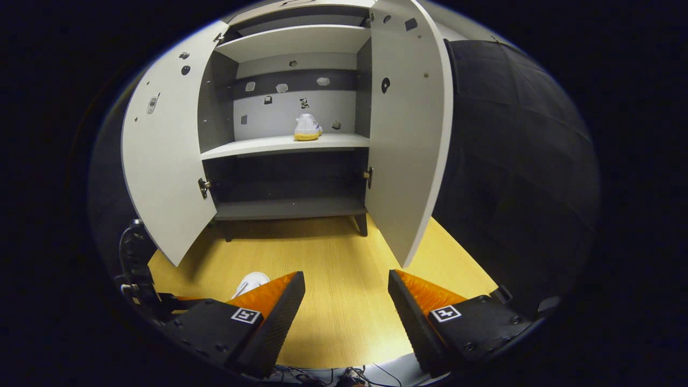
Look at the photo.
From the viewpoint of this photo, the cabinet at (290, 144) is 36.3 cm away.
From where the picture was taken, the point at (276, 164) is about 69.3 cm away.
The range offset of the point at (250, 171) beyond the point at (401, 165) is 39.9 cm.
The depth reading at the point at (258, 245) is 47.7 cm.
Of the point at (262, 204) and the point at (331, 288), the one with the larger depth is the point at (262, 204).
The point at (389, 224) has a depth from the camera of 33.3 cm.
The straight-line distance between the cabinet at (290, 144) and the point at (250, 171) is 43.0 cm.
